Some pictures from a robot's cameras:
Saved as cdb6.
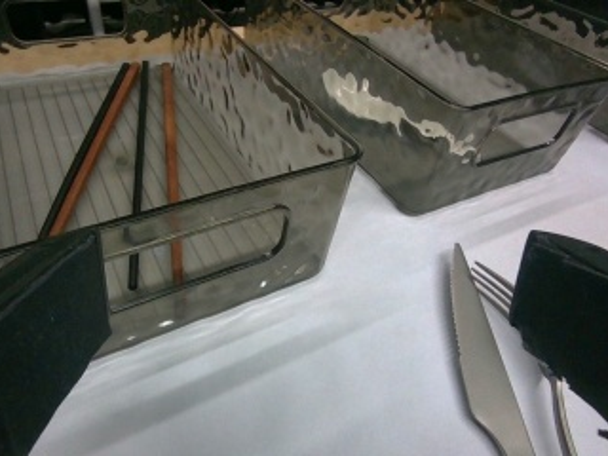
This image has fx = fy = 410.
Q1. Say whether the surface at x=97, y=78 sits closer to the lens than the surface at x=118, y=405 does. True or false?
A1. false

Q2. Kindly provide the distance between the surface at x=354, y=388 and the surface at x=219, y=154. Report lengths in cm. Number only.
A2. 17.4

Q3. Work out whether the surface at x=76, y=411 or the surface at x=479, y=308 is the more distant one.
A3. surface at x=479, y=308

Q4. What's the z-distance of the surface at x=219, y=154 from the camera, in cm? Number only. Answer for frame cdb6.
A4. 27.9

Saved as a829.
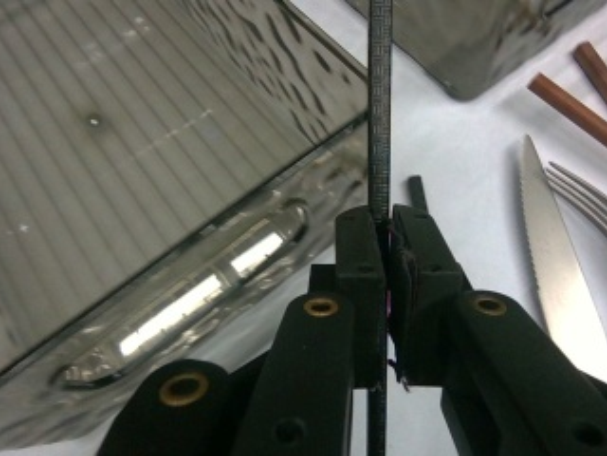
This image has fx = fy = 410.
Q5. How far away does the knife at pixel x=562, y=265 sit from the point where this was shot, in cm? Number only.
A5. 15.9

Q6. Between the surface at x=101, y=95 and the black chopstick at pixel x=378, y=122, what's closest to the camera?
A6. black chopstick at pixel x=378, y=122

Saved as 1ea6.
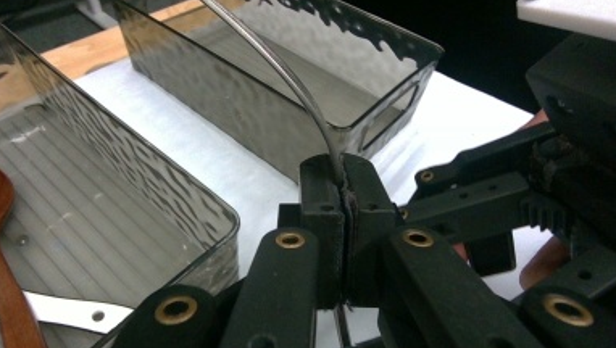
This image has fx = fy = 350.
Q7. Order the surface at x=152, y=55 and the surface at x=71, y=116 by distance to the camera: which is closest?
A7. surface at x=71, y=116

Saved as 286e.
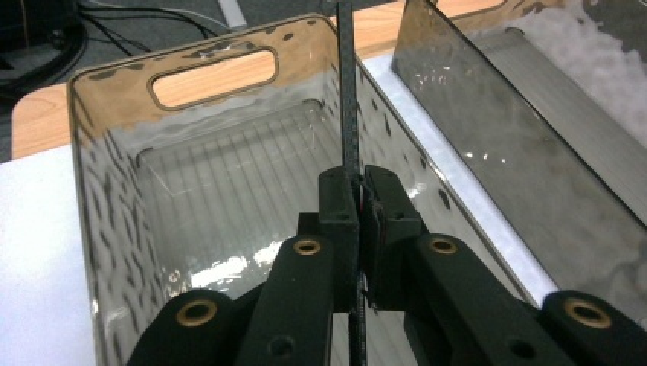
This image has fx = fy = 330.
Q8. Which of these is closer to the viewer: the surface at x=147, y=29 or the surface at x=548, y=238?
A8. surface at x=548, y=238

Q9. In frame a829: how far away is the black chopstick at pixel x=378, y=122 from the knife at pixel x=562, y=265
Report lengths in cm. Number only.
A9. 11.5

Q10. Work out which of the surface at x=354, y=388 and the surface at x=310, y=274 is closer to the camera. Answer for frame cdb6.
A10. surface at x=354, y=388

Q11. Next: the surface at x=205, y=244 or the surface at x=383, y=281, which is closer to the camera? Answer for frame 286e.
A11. surface at x=383, y=281

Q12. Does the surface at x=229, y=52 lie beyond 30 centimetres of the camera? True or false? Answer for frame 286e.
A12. false

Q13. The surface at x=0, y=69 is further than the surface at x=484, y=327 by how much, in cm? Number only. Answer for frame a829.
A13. 17.6

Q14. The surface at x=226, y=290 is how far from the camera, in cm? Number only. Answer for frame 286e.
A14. 19.8

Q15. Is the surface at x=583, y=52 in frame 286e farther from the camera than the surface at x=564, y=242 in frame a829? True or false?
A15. true

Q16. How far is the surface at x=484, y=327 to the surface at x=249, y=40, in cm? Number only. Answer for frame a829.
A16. 16.1

